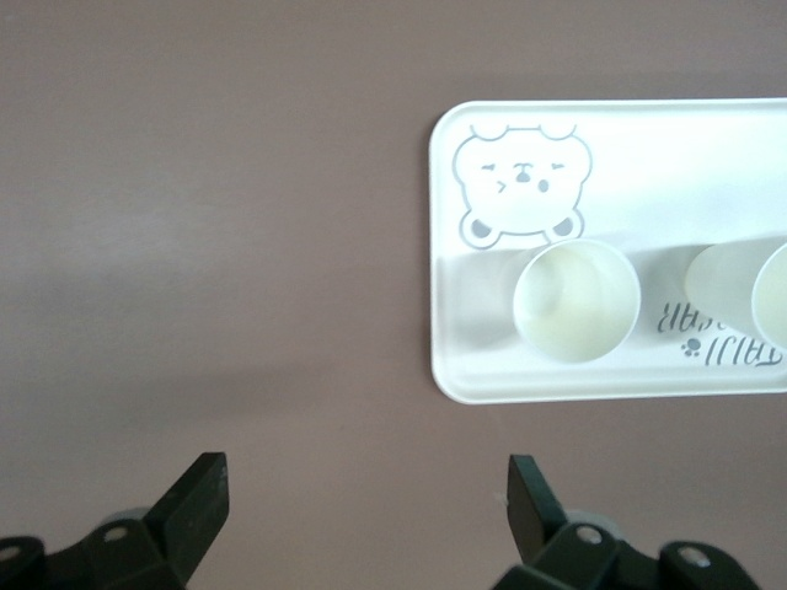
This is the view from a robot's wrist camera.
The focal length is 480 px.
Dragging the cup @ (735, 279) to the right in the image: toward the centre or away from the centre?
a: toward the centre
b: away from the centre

b

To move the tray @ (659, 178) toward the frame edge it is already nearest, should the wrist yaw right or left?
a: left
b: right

a

